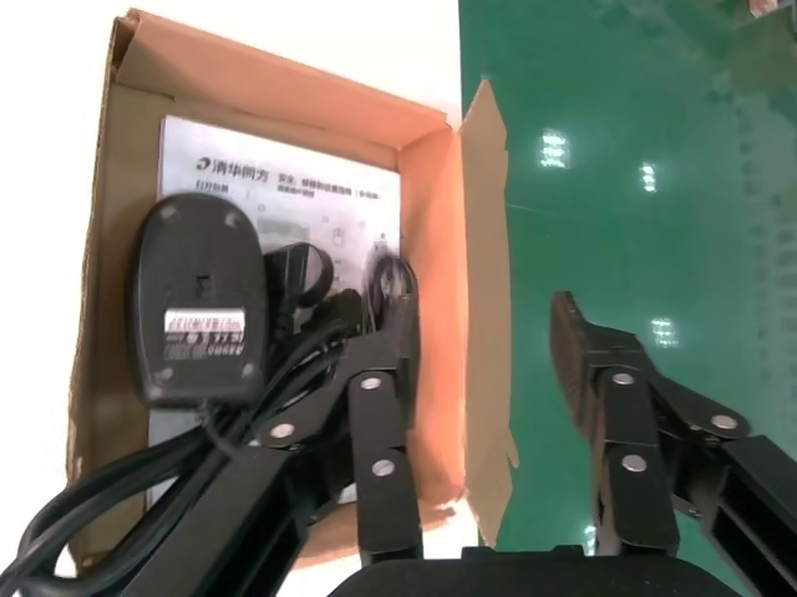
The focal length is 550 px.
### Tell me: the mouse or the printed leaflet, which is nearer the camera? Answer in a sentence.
Weighing the mouse against the printed leaflet for camera distance, the nearer is the mouse.

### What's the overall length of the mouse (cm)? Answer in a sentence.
In real life, the mouse is about 9.4 cm long.

